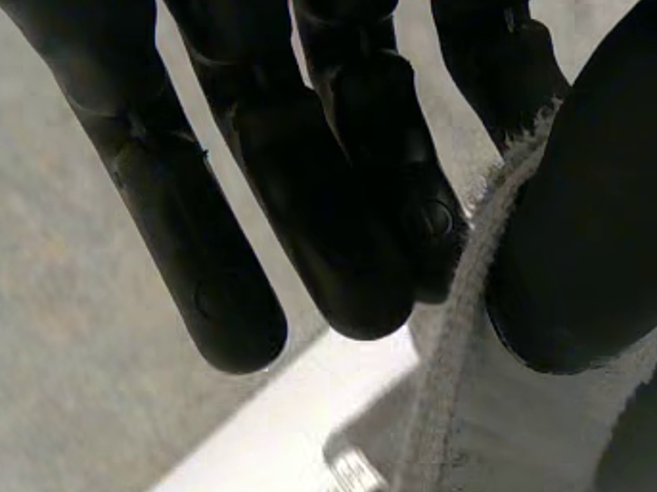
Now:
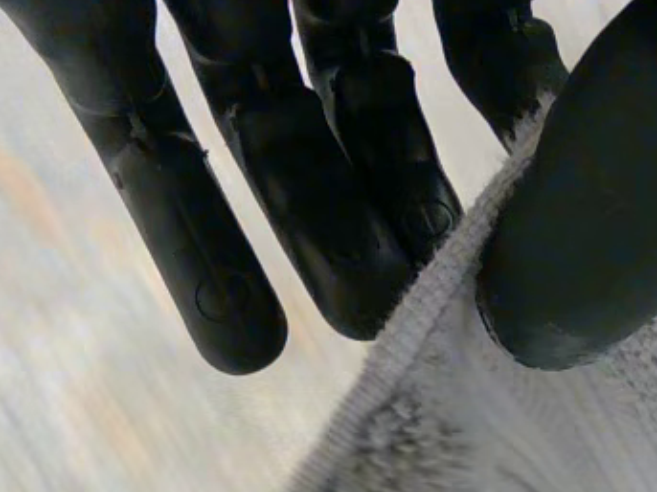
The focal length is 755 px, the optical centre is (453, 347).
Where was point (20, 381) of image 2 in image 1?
out of view
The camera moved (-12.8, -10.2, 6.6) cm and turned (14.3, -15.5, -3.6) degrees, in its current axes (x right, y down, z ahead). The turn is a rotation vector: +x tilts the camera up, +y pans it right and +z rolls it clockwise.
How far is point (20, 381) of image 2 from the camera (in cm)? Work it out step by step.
Match in image 1: out of view, so can't triangulate
Estimated depth ≈ 51.9 cm
